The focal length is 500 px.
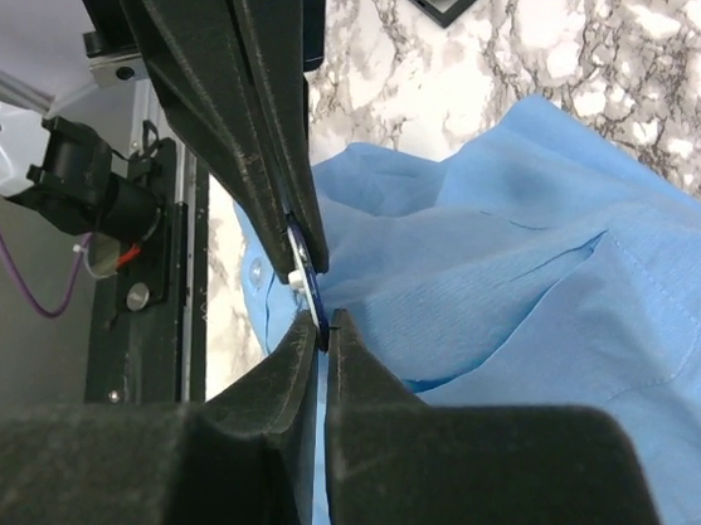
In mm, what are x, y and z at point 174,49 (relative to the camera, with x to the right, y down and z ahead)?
(-41, -50, 113)

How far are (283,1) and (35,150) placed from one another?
37.9 centimetres

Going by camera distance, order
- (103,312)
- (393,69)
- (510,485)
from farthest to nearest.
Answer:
(103,312)
(393,69)
(510,485)

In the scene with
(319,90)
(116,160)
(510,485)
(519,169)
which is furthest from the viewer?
(116,160)

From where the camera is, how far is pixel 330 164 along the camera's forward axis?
1.445 ft

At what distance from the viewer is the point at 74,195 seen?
424 mm

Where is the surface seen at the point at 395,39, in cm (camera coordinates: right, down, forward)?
(4.2, -20.9, 45.9)

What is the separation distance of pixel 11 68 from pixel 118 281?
40.8 centimetres

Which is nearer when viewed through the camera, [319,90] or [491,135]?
[491,135]

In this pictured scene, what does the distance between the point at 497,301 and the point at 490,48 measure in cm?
31.3

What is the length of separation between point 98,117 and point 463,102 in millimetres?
512

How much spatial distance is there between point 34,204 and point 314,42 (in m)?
0.367

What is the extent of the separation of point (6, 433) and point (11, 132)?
17.71 inches

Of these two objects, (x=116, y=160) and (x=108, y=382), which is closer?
(x=108, y=382)

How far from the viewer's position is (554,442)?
33 millimetres

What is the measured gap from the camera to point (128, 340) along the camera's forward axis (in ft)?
1.648

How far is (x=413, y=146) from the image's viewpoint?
16.36 inches

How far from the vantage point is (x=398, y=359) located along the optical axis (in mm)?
161

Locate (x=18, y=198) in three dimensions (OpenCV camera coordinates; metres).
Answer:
(-0.285, -0.055, 0.416)

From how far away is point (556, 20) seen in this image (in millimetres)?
388

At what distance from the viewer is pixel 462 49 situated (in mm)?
421

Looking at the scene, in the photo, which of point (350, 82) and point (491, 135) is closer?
point (491, 135)

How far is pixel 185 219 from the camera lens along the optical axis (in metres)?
0.530
